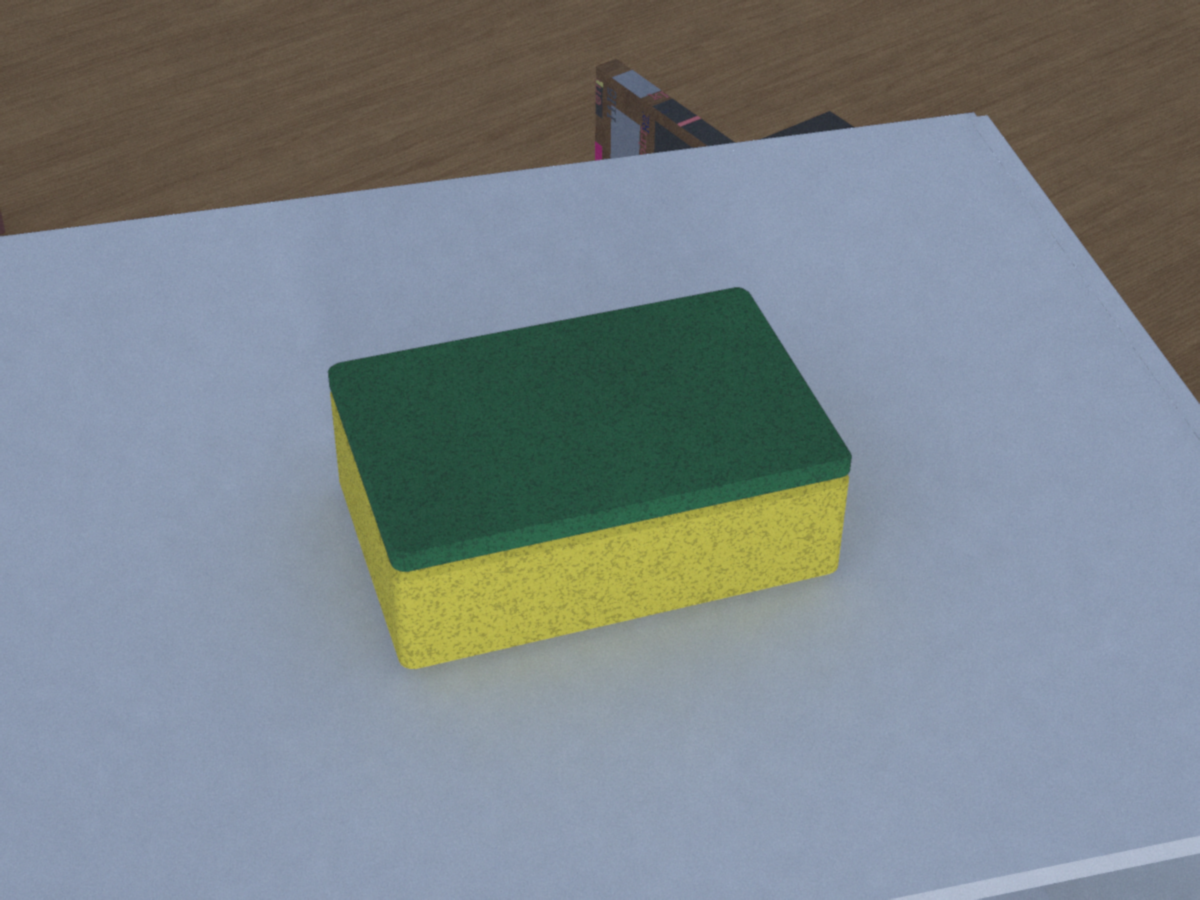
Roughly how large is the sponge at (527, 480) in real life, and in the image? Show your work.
Physical size ~ 12.0 cm
Edge pixels: (352, 521), (825, 412)
Size in pixels = sqrt((825 - 352)**2 + (521 - 412)**2) = 485 px
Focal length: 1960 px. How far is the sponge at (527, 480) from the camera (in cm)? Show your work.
Depth = focal length * physical size / size in pixels = 1960 * 12.0 / 485 = 48.5 cm
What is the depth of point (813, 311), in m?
0.578
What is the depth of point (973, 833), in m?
0.435
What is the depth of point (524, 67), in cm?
374.1
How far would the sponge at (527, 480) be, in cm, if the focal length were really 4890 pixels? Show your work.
Depth = focal length * physical size / size in pixels = 4890 * 12.0 / 485 = 121.0 cm
